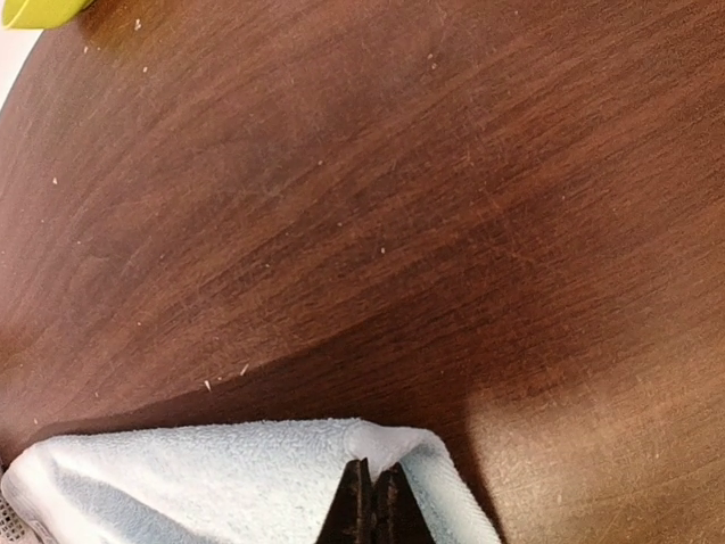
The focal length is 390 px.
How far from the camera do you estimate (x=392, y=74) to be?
0.365 feet

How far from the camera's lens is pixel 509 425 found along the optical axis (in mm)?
108

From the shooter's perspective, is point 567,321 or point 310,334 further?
point 310,334

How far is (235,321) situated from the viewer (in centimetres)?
14.1

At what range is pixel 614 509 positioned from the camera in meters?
0.10

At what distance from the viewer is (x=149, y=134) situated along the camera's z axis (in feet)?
0.49

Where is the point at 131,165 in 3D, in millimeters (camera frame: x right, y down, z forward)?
(-110, -50, 157)

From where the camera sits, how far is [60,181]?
0.608ft

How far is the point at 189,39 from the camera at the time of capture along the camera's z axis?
5.49 inches

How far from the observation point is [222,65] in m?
0.13

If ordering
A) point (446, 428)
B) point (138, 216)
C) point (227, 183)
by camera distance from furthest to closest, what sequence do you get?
1. point (138, 216)
2. point (227, 183)
3. point (446, 428)

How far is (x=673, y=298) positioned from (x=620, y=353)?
23 millimetres

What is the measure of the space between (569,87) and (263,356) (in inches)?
5.38

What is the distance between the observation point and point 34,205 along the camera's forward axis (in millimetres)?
203

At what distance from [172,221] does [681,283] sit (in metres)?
0.19

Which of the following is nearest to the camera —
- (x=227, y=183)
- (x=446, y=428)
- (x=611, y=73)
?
(x=611, y=73)

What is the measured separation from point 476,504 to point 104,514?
0.24 m

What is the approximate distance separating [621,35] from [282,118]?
0.383 feet

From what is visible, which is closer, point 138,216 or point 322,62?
point 322,62

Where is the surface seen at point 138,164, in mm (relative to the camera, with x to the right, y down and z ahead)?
(-105, -50, 155)

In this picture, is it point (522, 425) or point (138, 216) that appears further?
point (138, 216)

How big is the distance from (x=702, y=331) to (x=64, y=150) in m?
0.32

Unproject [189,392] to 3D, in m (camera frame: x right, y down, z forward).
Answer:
(-0.077, 0.053, 0.155)
